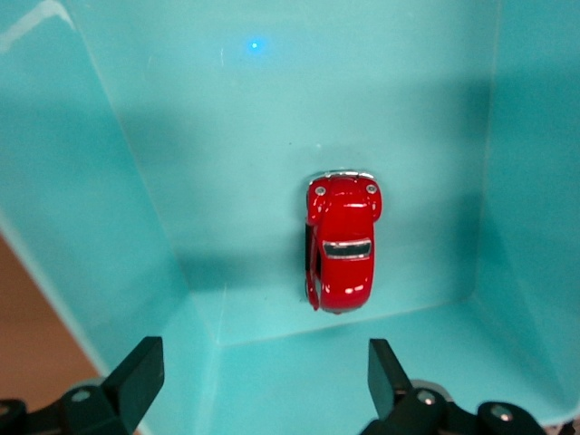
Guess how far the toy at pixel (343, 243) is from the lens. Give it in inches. Close to 8.4 inches.
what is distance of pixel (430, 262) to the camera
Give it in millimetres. Depth: 265 millimetres.
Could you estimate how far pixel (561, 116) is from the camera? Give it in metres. I'd estimate 0.170 metres.
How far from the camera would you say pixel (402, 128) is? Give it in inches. 8.4 inches.
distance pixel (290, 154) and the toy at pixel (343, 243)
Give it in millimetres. The distance is about 63 millimetres.
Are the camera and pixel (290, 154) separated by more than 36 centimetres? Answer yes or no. no
